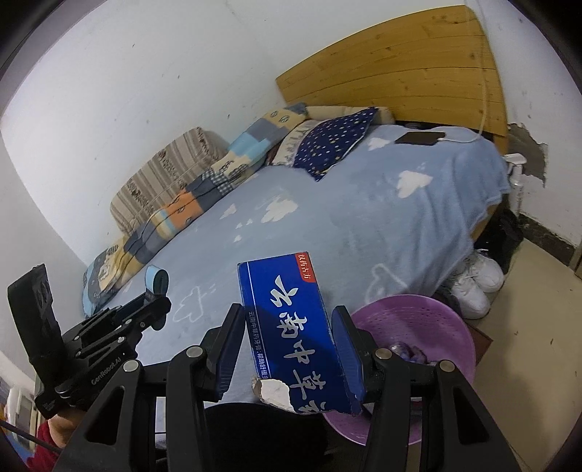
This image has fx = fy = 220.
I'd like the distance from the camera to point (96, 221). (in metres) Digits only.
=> 1.125
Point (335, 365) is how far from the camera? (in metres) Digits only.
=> 0.104
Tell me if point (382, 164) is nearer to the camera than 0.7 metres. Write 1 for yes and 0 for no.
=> 1
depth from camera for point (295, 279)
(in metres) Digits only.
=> 0.133
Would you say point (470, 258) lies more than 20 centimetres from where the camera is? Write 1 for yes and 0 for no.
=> 1
